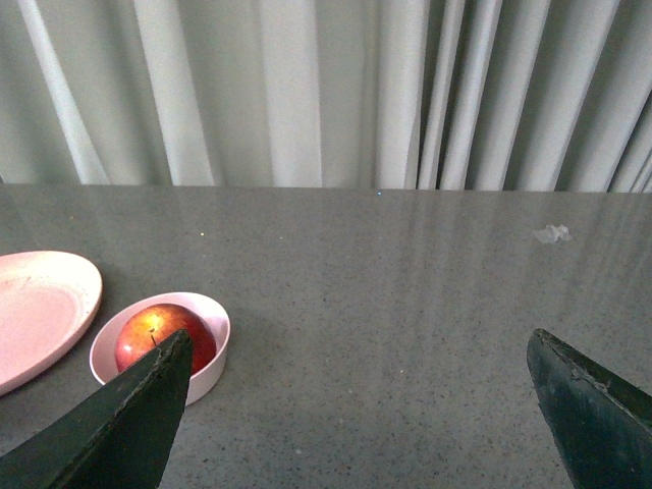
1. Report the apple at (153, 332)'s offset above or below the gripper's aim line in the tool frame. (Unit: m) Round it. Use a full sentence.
The TCP, moving up or down in gripper coordinates to center on the apple at (153, 332), needs to go 0.15 meters down.
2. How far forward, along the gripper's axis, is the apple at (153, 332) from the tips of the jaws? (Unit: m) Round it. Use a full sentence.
Only counting the approach direction, the apple at (153, 332) is forward of the fingertip plane by 0.17 meters.
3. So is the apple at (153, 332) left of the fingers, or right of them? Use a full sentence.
With the gripper as reference, the apple at (153, 332) sits to the left.
